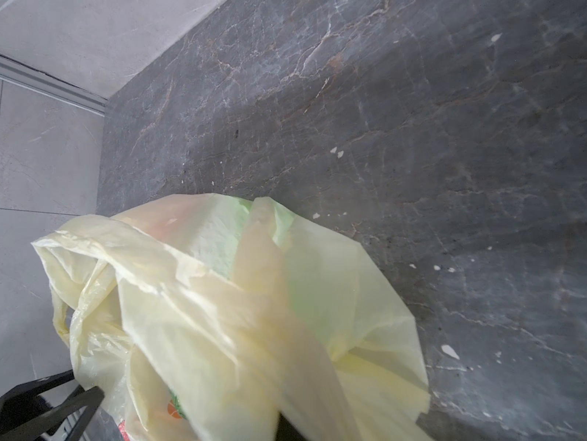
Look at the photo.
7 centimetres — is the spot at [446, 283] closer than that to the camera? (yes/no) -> No.
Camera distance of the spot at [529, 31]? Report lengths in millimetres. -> 153 millimetres.
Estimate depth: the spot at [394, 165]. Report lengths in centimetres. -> 18.6 centimetres.
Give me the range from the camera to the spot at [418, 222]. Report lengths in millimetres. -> 175 millimetres.
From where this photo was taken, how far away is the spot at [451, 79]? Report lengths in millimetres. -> 172 millimetres.
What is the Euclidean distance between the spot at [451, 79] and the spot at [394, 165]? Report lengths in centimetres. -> 5.8 centimetres.
